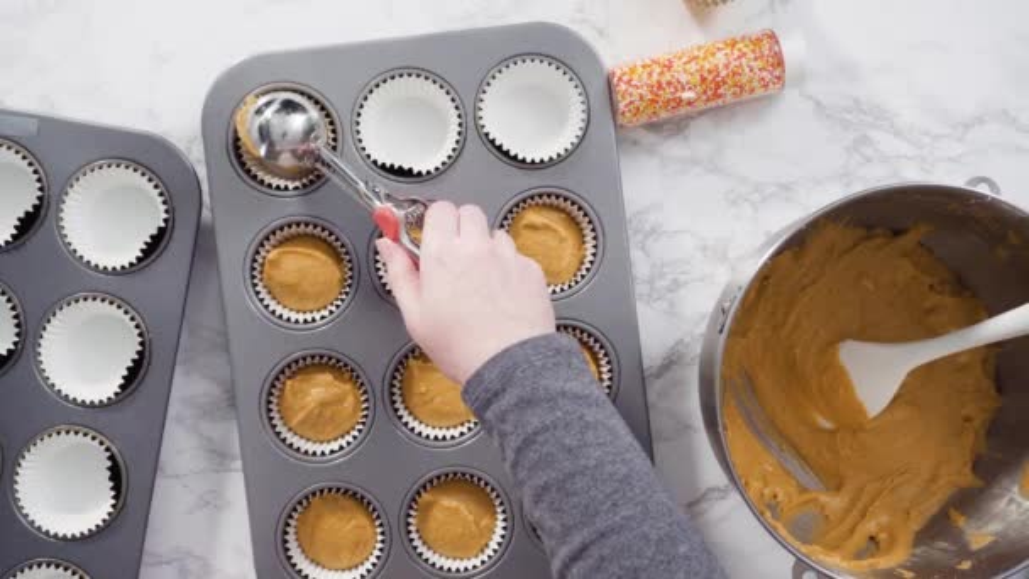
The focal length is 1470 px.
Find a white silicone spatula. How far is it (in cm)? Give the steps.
Location: (909, 356)
Edge pixels: (850, 380), (1028, 317)
Size in pixels = √((1028 - 850)² + (380 - 317)²) = 189 px
Real size ≈ 11.1 cm
Depth = focal length × real size / size in pixels = 1470 × 11.1 / 189 = 86.3 cm
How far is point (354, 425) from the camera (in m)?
0.886
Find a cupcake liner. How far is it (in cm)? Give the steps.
Location: (66, 483)
Edge pixels: (63, 539), (71, 427)
Size in pixels = √((71 - 63)² + (539 - 427)²) = 112 px
Real size ≈ 6.8 cm
Depth = focal length × real size / size in pixels = 1470 × 6.8 / 112 = 89.2 cm
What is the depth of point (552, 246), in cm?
88.9
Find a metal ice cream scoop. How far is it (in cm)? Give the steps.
Location: (308, 149)
Edge pixels: (244, 102), (420, 234)
Size in pixels = √((420 - 244)² + (234 - 102)²) = 220 px
Real size ≈ 12.6 cm
Depth = focal length × real size / size in pixels = 1470 × 12.6 / 220 = 84.2 cm
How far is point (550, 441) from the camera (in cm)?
78.1
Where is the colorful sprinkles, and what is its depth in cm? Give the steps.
Location: (698, 78)
Edge pixels: (615, 99), (782, 56)
Size in pixels = √((782 - 615)² + (99 - 56)²) = 172 px
Real size ≈ 10.6 cm
Depth = focal length × real size / size in pixels = 1470 × 10.6 / 172 = 90.6 cm
